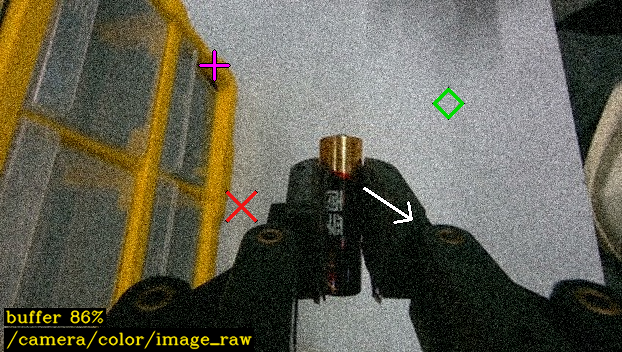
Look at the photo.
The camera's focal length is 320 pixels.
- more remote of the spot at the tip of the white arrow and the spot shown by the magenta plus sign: The spot shown by the magenta plus sign
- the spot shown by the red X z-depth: 323mm
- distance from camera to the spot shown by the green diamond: 319mm
